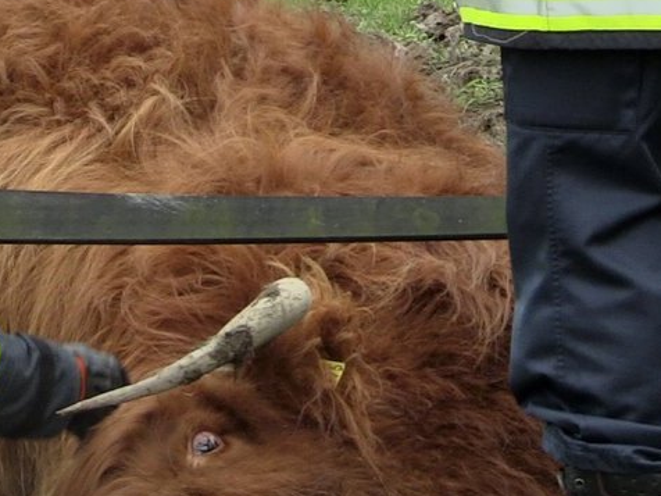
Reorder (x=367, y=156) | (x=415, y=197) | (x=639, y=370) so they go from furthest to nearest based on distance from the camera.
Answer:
(x=367, y=156) > (x=415, y=197) > (x=639, y=370)

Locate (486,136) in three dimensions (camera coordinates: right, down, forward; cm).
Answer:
(50, -36, 1271)

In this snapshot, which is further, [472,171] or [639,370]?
[472,171]

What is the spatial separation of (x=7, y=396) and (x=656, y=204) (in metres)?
3.03

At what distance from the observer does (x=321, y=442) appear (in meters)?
8.68

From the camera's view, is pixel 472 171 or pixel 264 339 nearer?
pixel 264 339

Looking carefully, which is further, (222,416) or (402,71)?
(402,71)

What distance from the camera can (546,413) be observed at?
5623 millimetres

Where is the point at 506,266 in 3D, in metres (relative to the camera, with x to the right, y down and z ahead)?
(0.42, 0.04, 9.54)

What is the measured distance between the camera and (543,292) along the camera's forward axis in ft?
18.2

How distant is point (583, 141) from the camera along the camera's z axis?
17.8 ft

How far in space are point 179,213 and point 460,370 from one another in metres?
2.89

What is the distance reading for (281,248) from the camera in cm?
936

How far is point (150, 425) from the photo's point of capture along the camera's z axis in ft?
28.6

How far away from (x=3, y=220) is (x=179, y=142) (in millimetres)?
4530

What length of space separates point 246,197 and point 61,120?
483 centimetres

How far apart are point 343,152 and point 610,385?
4663 millimetres

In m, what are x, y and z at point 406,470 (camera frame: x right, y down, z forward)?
(0.17, 0.50, 8.82)

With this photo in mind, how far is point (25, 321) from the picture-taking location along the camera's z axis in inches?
413

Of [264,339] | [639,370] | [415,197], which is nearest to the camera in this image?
[639,370]

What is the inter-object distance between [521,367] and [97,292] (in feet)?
14.0

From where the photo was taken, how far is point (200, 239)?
636cm

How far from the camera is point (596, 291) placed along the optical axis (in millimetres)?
5439
